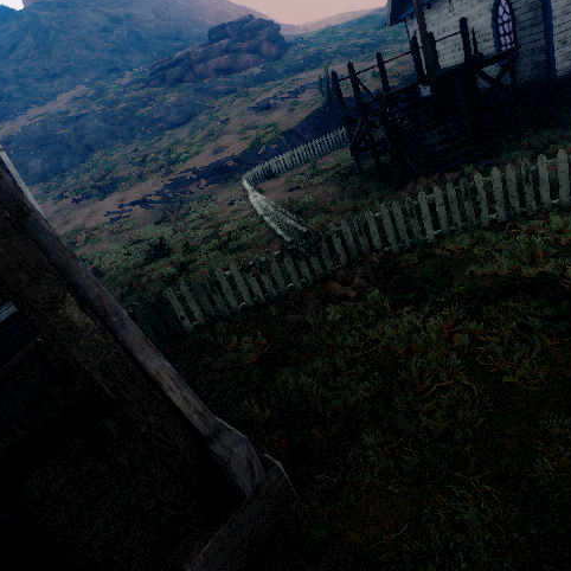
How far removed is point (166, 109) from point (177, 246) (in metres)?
30.8

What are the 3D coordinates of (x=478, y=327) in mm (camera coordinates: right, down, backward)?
(2374, 506, -4714)

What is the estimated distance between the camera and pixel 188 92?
39223 millimetres

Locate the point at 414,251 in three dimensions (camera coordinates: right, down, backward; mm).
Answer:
(2430, -655, -7152)

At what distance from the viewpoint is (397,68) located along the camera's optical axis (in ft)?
93.4

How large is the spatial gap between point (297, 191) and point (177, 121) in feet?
92.6

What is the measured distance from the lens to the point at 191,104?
37.9 metres

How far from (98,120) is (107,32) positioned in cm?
2804

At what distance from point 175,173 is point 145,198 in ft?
10.2

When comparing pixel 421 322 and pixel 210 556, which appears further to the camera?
pixel 421 322

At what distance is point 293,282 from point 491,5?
43.6 ft

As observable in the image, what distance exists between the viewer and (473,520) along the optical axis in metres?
2.93

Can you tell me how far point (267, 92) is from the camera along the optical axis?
33364mm

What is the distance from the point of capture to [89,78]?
171 ft

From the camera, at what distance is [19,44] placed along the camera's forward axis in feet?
179

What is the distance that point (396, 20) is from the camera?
19020 millimetres

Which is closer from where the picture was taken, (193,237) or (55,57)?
(193,237)

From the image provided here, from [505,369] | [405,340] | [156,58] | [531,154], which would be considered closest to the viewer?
[505,369]

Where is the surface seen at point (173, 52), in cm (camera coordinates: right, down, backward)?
(-1692, -3527, -5556)

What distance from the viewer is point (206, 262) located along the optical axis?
1059cm

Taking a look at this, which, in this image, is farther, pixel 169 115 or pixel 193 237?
pixel 169 115

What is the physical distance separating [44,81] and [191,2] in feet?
104

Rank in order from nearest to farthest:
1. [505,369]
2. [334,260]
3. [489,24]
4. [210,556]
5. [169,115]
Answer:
[210,556] → [505,369] → [334,260] → [489,24] → [169,115]
